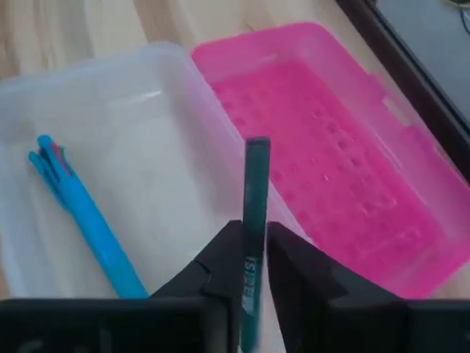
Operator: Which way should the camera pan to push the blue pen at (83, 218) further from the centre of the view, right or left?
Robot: right
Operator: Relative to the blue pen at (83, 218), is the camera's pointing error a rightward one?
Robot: yes
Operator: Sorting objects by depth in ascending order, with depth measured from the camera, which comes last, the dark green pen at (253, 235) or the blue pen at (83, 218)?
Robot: the blue pen
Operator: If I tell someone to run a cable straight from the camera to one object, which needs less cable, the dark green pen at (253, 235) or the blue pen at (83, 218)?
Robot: the dark green pen
